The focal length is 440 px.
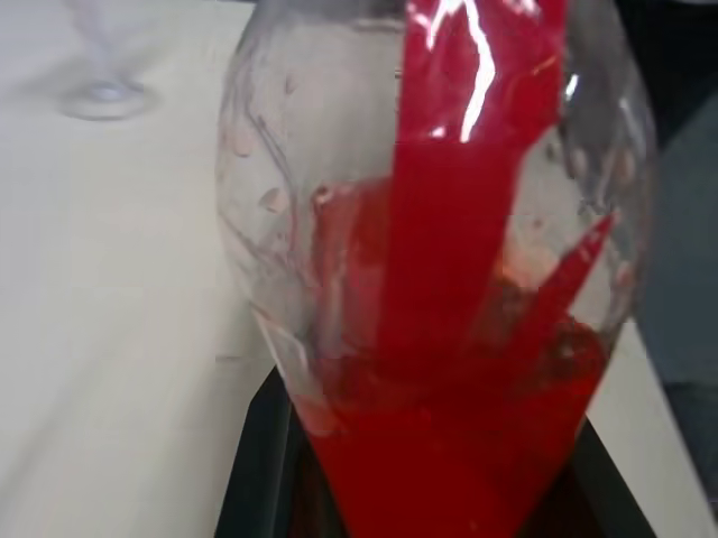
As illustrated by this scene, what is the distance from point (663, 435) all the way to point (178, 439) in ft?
0.528

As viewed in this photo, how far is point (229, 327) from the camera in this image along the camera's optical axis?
172 millimetres

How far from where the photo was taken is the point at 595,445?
0.225 ft

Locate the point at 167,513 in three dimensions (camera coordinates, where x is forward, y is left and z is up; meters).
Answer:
(0.122, 0.054, -0.069)

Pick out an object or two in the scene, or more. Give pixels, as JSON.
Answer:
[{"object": "red drink", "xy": [450, 447]}, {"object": "red label strip", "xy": [471, 168]}]

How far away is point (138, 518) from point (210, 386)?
0.044 m

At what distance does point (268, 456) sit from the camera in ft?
0.202

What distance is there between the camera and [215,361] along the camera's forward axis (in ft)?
0.527

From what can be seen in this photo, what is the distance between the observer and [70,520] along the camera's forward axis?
0.120m

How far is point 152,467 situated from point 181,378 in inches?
1.26

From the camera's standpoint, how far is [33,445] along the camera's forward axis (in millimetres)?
134

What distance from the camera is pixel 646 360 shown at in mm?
163

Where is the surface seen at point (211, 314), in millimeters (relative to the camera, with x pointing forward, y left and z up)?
(177, 60, -18)

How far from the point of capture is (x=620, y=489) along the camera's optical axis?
2.50 inches
